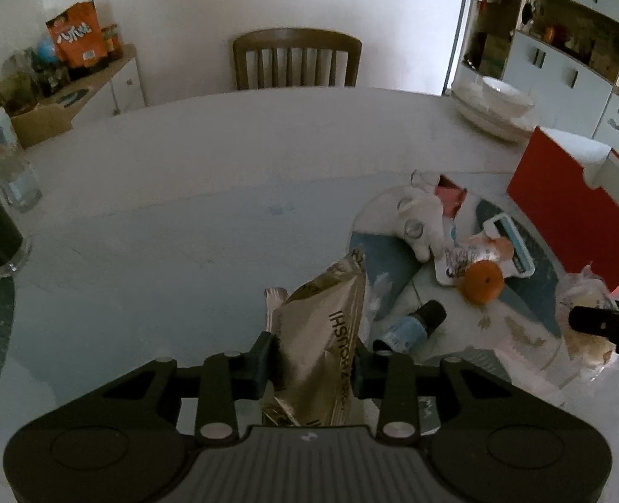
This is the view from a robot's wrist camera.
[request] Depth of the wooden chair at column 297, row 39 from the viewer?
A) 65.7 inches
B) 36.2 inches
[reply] B
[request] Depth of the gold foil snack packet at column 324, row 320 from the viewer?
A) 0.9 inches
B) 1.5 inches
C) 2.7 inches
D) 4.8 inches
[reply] D
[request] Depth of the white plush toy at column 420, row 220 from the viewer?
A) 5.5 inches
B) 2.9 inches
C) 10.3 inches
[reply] C
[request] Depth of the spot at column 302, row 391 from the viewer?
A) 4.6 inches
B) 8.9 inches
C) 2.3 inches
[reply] A
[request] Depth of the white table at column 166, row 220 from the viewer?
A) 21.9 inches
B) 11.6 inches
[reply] B
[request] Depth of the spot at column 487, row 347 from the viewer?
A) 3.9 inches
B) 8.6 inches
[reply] B
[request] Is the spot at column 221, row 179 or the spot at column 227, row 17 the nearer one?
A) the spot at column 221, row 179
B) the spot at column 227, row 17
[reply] A
